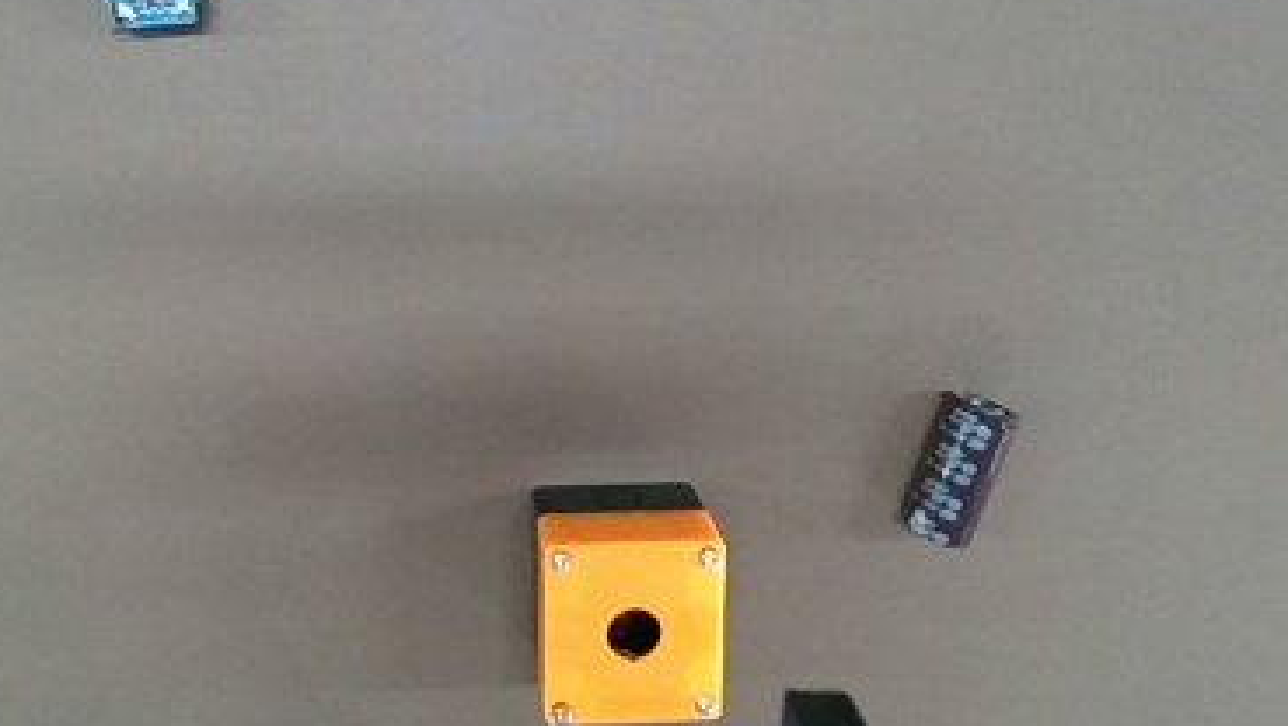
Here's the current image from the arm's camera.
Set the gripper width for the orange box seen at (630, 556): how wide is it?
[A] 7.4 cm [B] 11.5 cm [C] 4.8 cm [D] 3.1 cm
[A]
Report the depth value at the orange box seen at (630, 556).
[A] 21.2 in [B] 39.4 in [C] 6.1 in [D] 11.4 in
[A]
